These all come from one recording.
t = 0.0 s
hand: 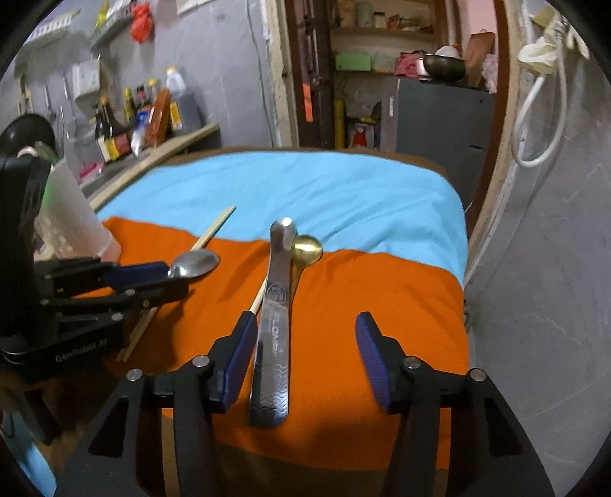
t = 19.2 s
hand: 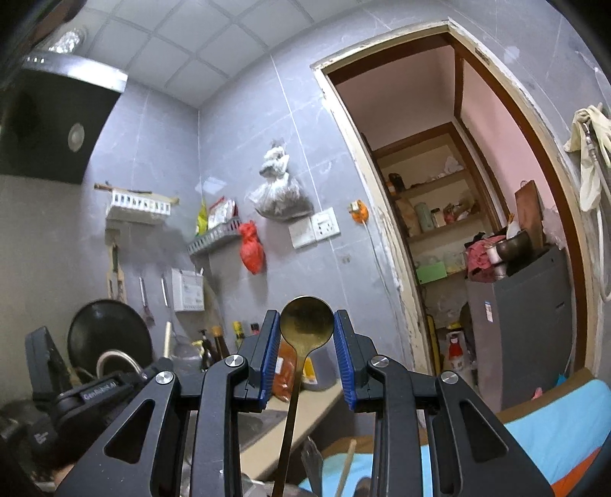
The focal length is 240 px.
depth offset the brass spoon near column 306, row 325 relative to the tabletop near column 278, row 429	-32.3 centimeters
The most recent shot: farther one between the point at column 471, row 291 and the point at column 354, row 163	The point at column 471, row 291
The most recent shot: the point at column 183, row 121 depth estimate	108.8 centimeters
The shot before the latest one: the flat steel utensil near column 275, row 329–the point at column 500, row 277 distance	92.5 centimeters
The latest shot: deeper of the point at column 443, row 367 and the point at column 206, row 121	The point at column 443, row 367
